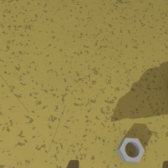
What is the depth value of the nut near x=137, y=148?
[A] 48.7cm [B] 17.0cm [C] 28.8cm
B
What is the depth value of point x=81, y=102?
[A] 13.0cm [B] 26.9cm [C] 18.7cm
C
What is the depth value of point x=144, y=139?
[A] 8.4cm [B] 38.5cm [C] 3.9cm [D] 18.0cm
D
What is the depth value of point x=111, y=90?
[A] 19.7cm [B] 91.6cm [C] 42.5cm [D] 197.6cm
A
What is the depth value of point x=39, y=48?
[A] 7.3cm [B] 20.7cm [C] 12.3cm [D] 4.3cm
B
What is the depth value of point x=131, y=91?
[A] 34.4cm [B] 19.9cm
B
